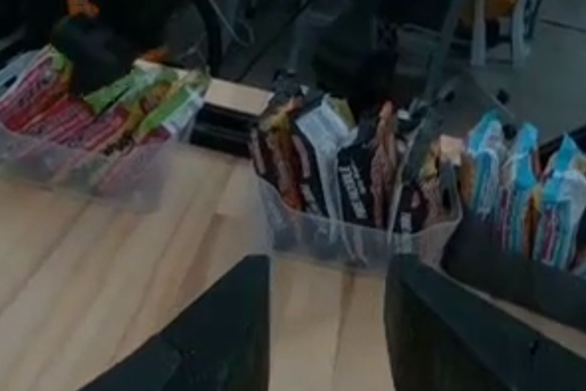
More than 2 cm wide: is that true of the packet located at column 563, row 193? yes
From where this photo was taken, how far away is the packet located at column 563, row 193, in centimeters? Answer in a sentence. The depth is 57.2 cm.
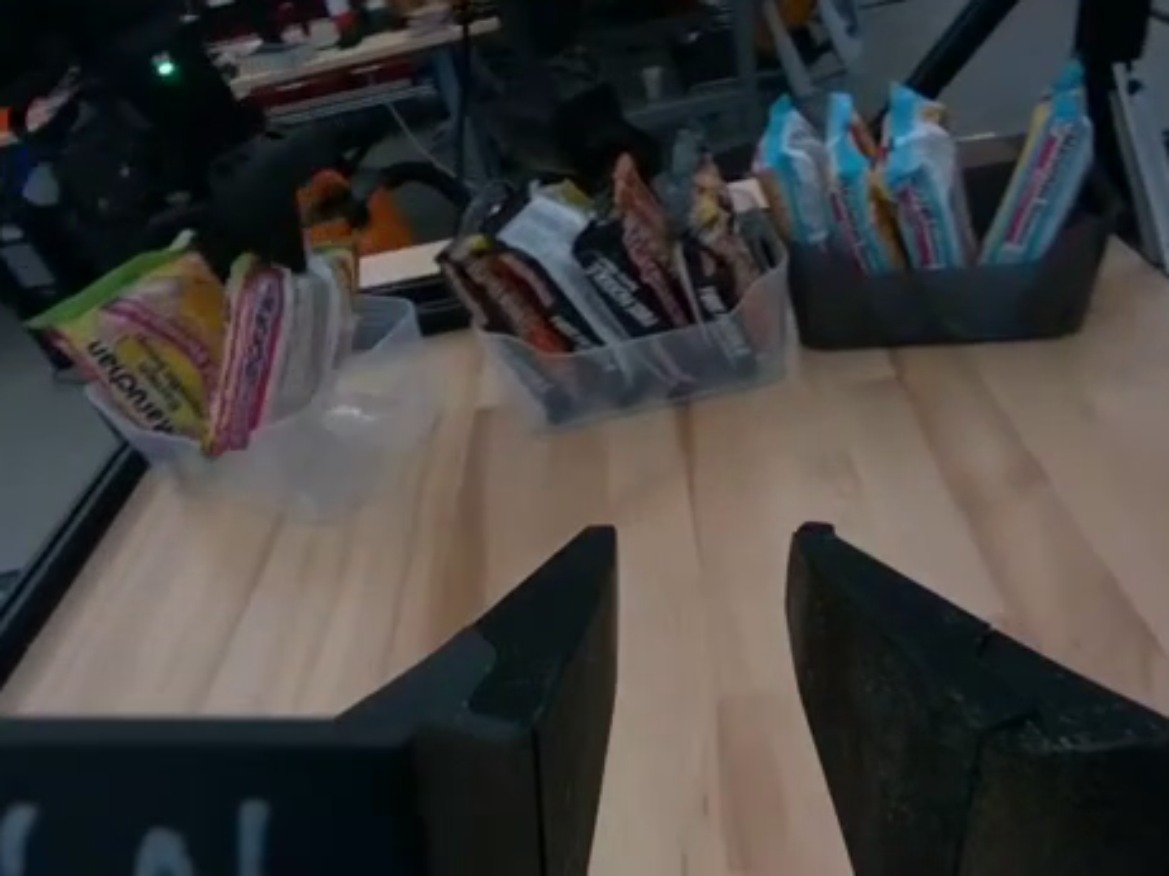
From where this photo was taken, how far away is the packet located at column 1053, row 163, in centimeters? Answer in a sentence. The depth is 46.2 cm.
